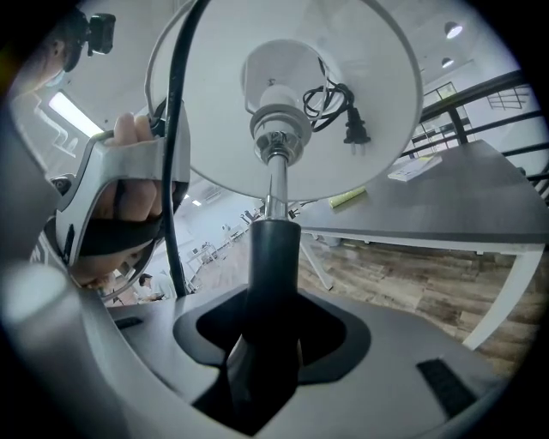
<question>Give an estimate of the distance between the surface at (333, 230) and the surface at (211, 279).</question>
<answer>3.66 meters.</answer>
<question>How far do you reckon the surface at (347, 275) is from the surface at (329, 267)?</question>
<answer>0.27 meters.</answer>
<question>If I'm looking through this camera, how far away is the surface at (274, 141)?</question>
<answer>0.10 meters.</answer>
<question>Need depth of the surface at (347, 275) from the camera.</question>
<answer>1.07 meters.</answer>
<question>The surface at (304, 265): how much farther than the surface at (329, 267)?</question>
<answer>0.31 meters.</answer>
